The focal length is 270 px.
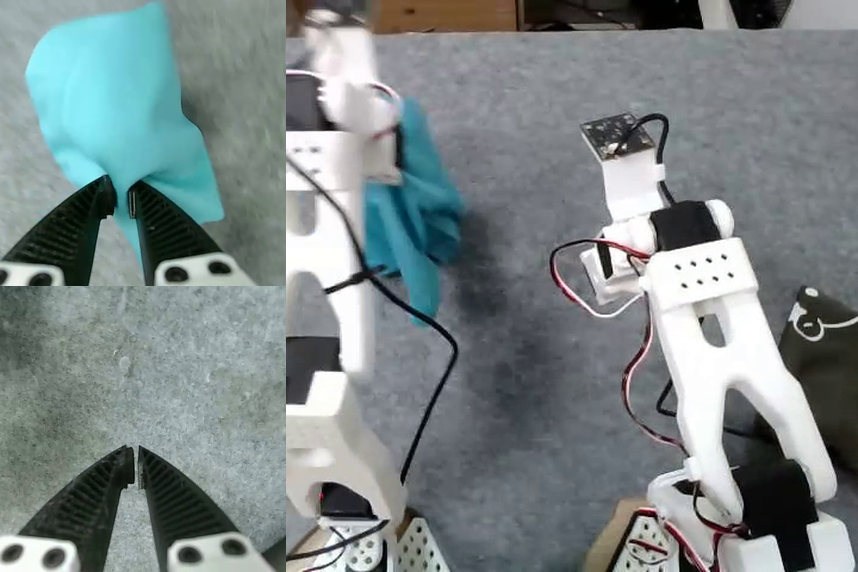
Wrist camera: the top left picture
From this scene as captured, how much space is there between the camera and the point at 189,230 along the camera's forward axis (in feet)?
0.310

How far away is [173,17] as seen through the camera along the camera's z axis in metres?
0.250

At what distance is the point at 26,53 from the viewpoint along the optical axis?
0.248 metres

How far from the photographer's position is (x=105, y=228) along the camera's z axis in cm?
26.6

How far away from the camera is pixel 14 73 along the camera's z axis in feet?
0.819

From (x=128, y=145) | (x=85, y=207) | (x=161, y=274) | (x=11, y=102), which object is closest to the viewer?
(x=161, y=274)

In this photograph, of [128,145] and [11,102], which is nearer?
[128,145]

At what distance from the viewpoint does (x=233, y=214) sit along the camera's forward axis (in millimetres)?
265

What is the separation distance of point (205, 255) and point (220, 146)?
0.185m

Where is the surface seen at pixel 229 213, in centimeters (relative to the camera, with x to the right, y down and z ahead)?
(8.2, 6.7, 26.5)

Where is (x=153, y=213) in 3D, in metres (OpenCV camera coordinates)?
(0.004, 0.027, 0.104)

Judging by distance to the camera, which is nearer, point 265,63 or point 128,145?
point 128,145

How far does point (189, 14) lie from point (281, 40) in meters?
0.086

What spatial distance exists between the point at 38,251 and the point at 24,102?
0.201 m

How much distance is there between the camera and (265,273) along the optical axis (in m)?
0.274

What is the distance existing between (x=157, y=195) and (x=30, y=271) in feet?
0.188

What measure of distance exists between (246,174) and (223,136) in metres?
0.043

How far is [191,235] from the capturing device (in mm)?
92

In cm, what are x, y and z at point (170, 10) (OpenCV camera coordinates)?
(2.5, -12.1, 25.0)

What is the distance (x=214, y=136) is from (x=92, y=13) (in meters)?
0.160

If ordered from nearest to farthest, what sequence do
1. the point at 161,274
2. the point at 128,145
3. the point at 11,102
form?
the point at 161,274, the point at 128,145, the point at 11,102

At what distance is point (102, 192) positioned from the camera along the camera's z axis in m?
0.120

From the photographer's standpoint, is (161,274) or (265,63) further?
(265,63)
